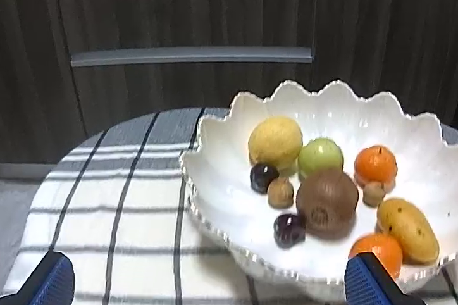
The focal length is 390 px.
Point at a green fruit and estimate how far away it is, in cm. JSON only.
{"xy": [321, 154], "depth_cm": 37.2}
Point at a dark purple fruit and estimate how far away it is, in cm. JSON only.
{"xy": [261, 174], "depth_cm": 38.1}
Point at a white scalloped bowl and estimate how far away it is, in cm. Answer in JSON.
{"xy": [236, 217], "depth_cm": 35.9}
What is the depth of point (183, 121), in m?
0.526
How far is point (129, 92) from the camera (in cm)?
94.8
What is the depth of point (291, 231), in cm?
32.4
